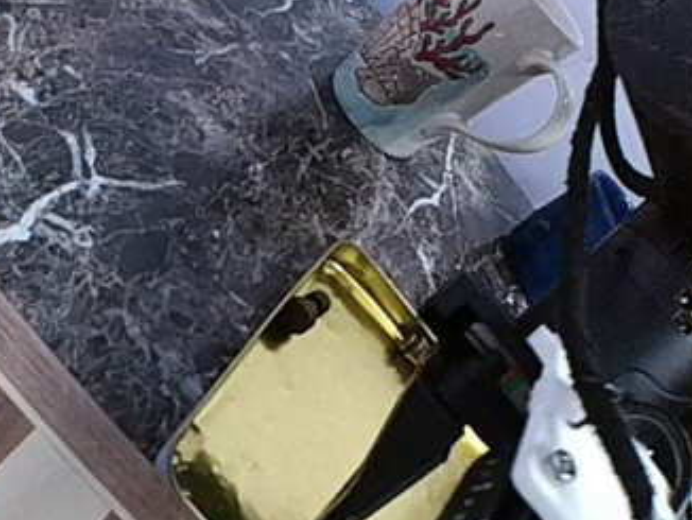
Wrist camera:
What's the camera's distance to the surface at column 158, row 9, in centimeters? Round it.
37cm
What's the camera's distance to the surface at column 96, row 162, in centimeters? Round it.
28cm
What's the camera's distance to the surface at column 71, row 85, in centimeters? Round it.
29cm
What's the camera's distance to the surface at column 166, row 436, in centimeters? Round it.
24cm
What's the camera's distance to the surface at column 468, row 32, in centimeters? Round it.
39cm
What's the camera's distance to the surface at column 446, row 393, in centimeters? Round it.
20cm
